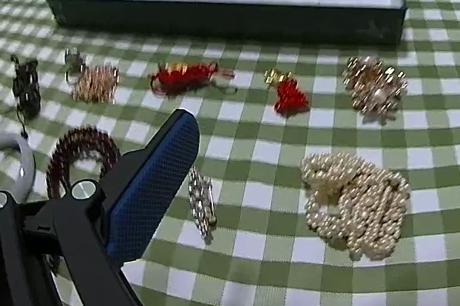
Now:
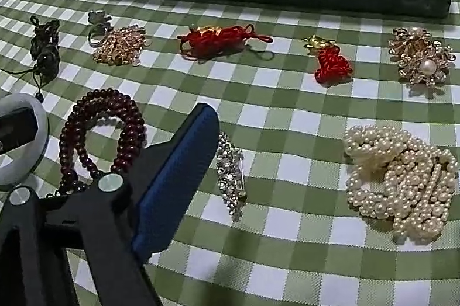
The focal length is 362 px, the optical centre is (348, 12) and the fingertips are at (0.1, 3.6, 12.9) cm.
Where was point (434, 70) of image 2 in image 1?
[385, 99]
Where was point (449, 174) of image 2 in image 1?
[400, 195]
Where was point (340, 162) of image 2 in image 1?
[299, 188]
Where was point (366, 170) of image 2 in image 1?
[322, 194]
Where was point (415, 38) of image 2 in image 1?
[367, 68]
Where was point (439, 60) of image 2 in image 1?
[391, 88]
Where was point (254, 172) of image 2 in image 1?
[222, 199]
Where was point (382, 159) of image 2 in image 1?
[336, 184]
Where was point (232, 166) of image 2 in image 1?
[202, 195]
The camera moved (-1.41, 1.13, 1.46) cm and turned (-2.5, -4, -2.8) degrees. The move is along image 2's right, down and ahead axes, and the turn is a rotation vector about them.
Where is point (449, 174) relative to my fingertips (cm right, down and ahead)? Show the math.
In image 1: (400, 195)
Lens distortion: too large to triangulate
Depth ~ 15.2 cm
Right of the camera ~ 4.7 cm
Down from the camera ~ 7.6 cm
Offset = (right, down, depth) - fingertips = (4.7, 7.6, 15.2) - (0.1, 3.6, 12.9) = (4.6, 4.0, 2.3) cm
Would the fingertips close on that exact spot? no
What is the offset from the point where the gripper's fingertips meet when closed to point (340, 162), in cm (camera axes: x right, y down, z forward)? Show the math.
In image 1: (299, 188)
Lens distortion: too large to triangulate
Depth ~ 16.4 cm
Right of the camera ~ -0.4 cm
Down from the camera ~ 7.3 cm
Offset = (right, down, depth) - fingertips = (-0.4, 7.3, 16.4) - (0.1, 3.6, 12.9) = (-0.5, 3.7, 3.5) cm
Would the fingertips close on that exact spot? no
